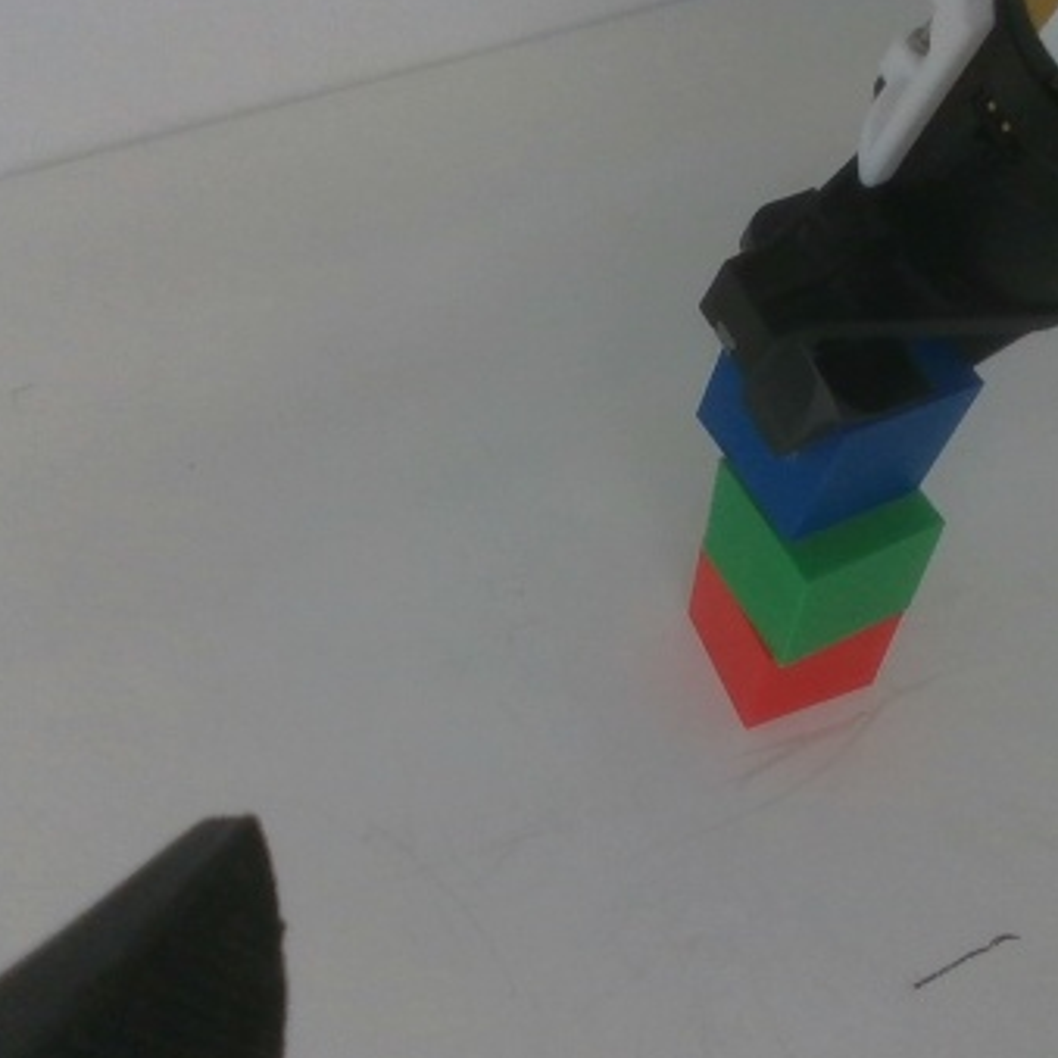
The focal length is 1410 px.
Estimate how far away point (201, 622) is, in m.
0.504
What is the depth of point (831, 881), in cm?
46.3
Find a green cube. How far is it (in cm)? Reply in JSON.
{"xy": [825, 585], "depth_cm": 40.2}
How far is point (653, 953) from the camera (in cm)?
44.6
